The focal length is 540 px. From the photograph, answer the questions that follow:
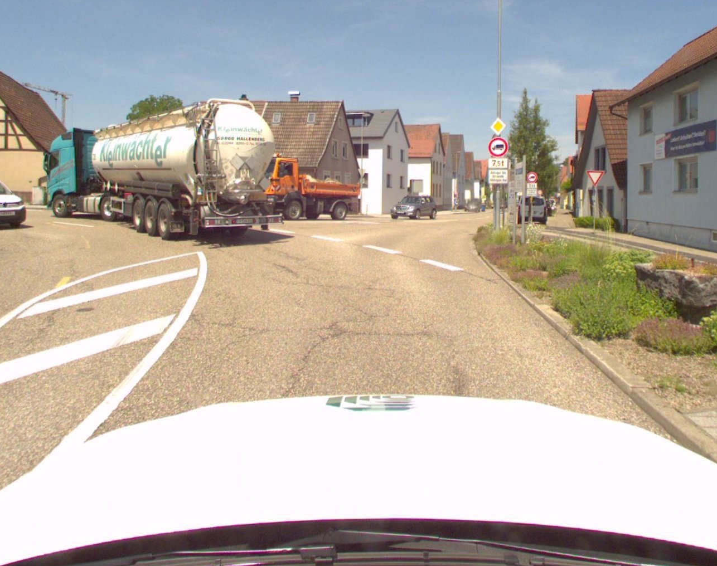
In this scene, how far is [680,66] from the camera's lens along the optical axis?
62.5ft

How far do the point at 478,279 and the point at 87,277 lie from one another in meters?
6.71

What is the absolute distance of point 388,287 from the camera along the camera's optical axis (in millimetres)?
8526

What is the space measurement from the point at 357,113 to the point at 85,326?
150 feet

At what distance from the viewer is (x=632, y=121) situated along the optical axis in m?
24.5

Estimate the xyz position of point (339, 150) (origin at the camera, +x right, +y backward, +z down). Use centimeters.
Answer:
(-148, -4006, -999)

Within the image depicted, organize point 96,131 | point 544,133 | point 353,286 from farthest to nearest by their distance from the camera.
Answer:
point 544,133 → point 96,131 → point 353,286

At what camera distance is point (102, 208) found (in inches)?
869

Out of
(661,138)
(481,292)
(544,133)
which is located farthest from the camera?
(544,133)

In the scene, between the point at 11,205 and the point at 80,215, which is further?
the point at 80,215

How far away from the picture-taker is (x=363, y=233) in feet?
60.4

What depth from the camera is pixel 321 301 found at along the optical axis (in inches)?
296

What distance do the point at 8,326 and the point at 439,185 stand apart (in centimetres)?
6700

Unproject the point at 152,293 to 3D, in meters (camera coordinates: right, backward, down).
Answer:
(-3.08, -8.23, 0.13)

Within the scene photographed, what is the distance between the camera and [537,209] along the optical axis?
35.5 meters

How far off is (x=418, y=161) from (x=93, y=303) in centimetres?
6124

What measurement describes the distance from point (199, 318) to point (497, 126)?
39.2 ft

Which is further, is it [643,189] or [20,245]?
[643,189]

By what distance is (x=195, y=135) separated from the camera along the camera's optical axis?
13.3 m

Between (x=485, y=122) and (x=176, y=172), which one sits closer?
(x=176, y=172)

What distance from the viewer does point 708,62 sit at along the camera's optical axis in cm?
1645

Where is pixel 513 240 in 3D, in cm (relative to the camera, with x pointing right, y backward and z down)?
(411, -1433, -116)

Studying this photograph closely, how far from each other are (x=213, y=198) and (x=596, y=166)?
24.6 m
